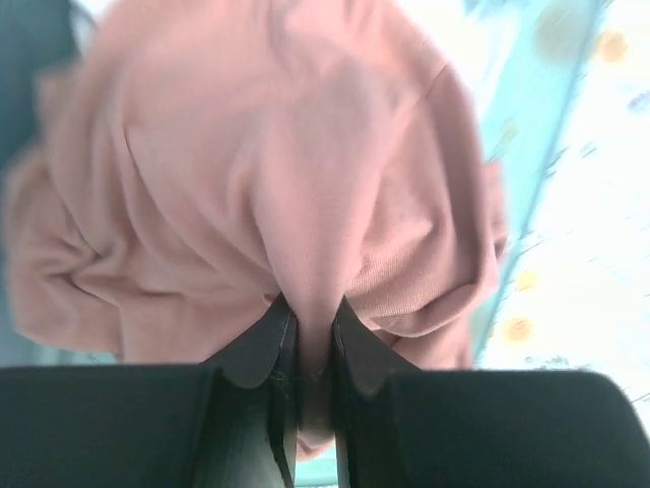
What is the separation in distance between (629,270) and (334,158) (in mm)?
276

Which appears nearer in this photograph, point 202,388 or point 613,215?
point 202,388

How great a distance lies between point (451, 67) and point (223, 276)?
140 mm

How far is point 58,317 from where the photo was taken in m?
0.189

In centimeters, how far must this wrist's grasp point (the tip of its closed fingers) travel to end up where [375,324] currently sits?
3.7

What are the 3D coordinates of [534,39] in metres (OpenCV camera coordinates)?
(0.139, -0.133, 0.251)

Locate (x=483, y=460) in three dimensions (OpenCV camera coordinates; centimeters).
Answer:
(1.2, 1.6, 2.9)

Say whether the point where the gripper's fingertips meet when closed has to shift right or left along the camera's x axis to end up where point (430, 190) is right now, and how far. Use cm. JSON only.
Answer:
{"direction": "right", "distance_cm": 5.2}

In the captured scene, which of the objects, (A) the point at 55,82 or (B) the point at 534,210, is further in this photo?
(B) the point at 534,210

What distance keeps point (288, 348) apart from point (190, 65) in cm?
14.2

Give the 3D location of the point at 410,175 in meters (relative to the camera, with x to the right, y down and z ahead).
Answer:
(0.043, -0.033, 0.181)

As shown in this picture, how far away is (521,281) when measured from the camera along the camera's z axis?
0.936 ft

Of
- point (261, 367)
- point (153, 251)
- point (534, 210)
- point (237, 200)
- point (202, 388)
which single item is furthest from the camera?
point (534, 210)

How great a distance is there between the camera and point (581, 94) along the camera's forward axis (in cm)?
26.4

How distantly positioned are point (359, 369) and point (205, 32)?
166mm

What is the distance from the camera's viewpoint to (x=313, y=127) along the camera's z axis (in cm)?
16.6

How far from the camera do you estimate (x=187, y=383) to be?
3.4 cm

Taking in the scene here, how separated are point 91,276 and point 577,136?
0.312 m

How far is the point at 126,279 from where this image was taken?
0.641 feet

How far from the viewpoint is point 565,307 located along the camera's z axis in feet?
0.974

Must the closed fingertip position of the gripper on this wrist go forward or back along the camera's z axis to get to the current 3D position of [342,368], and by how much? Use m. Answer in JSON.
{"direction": "back", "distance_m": 0.070}

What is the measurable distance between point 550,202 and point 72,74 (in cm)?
29.4

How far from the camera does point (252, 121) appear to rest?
0.170 m

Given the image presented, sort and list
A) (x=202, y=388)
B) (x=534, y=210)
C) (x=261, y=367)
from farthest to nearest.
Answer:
(x=534, y=210), (x=261, y=367), (x=202, y=388)

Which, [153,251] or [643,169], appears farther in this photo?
[643,169]

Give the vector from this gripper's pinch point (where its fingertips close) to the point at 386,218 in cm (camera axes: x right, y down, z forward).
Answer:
(3.1, -3.1, 2.4)

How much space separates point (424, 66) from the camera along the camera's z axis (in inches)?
7.29
